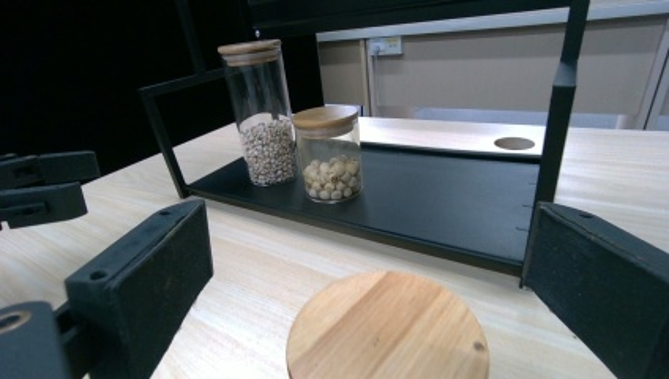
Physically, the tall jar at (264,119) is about 6.5 in in length.
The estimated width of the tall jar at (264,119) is 2.6 in.
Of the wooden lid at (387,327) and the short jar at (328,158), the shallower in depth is the wooden lid.
